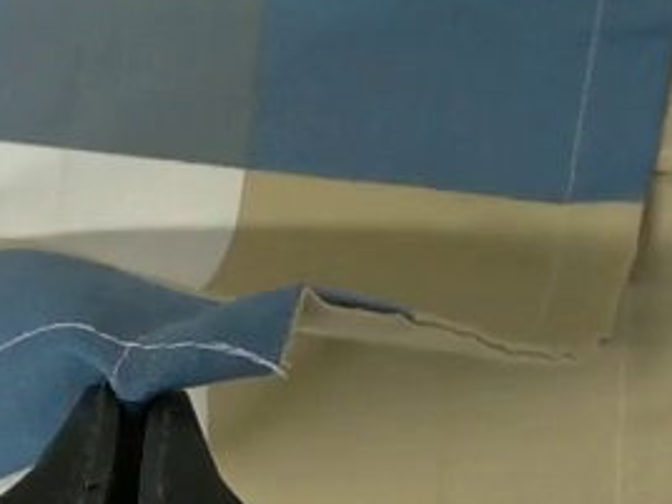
- the point at x=430, y=422 z distance from camera: 35.5 cm
- range the point at x=262, y=8 to the point at x=304, y=84: 3.7 cm
- the point at x=304, y=84 distance from viewpoint: 38.4 cm
- depth order the point at x=11, y=18 vs the point at x=497, y=116 - farther: the point at x=11, y=18
- distance from camera to the point at x=420, y=302: 35.8 cm
- range the point at x=11, y=18 to the point at x=497, y=116: 23.3 cm
- the point at x=262, y=8 camera distance: 39.4 cm
